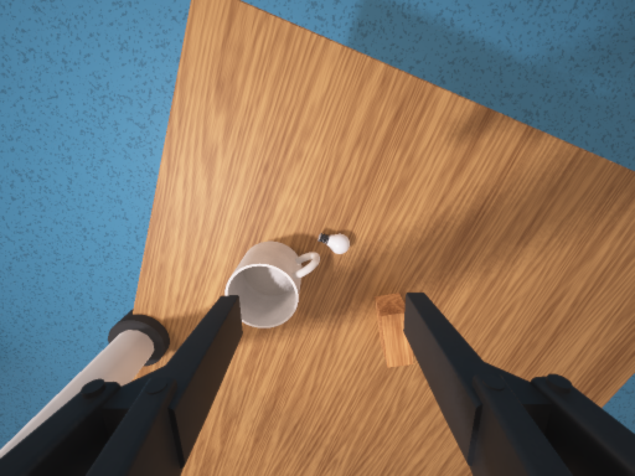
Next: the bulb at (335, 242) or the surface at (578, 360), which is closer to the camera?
bulb at (335, 242)
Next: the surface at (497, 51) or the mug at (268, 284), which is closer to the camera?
mug at (268, 284)
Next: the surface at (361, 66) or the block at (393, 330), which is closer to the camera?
surface at (361, 66)
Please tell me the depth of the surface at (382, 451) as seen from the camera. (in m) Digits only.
0.560
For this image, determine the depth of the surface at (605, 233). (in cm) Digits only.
41.2
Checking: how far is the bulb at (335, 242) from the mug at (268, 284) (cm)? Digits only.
12.7
